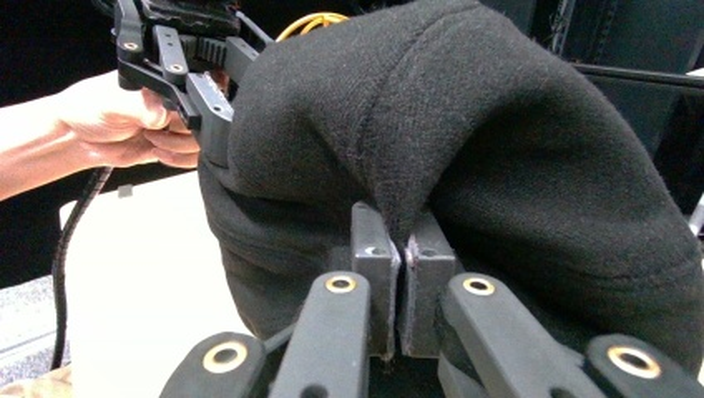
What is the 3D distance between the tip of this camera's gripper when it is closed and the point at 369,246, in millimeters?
33

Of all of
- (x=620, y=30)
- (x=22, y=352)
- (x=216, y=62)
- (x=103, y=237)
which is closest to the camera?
(x=216, y=62)

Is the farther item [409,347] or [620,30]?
[620,30]

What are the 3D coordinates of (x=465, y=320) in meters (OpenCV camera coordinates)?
(0.020, 0.021, 0.063)

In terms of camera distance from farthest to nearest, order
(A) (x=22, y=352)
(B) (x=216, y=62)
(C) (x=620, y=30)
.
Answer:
(C) (x=620, y=30) → (A) (x=22, y=352) → (B) (x=216, y=62)

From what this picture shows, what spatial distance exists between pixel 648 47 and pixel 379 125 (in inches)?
74.48

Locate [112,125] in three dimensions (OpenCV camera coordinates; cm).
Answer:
(-15.5, -4.8, 23.2)

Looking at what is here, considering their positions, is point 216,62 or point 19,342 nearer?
point 216,62

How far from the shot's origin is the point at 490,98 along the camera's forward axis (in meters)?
0.07

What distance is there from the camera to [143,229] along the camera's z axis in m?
0.48

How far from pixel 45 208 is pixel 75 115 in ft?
3.54

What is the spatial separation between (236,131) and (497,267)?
8.8 cm

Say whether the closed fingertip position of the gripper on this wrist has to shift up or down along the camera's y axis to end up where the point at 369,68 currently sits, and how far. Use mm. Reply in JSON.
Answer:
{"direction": "up", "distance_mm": 36}

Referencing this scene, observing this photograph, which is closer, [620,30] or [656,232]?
[656,232]

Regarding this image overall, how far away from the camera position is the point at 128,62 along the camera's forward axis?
0.588 ft

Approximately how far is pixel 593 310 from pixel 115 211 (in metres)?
0.60

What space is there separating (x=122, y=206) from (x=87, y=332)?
10.06 inches

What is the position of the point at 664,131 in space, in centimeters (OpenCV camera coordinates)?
(107.2, -22.9, 122.5)

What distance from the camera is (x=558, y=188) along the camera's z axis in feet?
0.27

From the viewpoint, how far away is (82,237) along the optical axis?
18.39 inches

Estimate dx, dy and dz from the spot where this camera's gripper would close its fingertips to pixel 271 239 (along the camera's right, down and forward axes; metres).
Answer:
(-0.038, 0.008, 0.020)

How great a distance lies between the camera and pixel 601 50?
5.194 ft

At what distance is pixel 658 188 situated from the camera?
7.8 centimetres

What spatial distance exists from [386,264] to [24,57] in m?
1.18

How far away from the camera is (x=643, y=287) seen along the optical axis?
7.6 cm

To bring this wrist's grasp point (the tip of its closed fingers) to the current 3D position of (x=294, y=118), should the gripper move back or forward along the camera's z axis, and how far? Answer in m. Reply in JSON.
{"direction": "back", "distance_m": 0.019}

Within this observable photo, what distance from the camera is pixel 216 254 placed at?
16.98 inches
